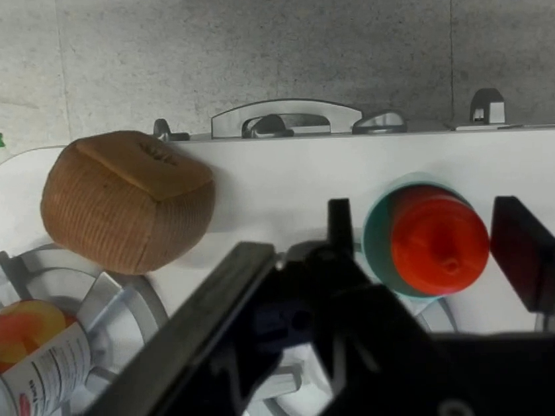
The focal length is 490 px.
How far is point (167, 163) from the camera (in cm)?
24.1
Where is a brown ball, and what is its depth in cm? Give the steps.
Position in the image: (128, 202)
Edges: (55, 162), (199, 239)
Span in the image = sqrt((199 - 55)^2 + (239 - 162)^2) = 163 px
True span ≈ 7.6 cm
Depth = focal length * true span / span in the image = 490 * 7.6 / 163 = 22.8 cm
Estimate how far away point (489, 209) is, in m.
0.259
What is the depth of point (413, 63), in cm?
70.3
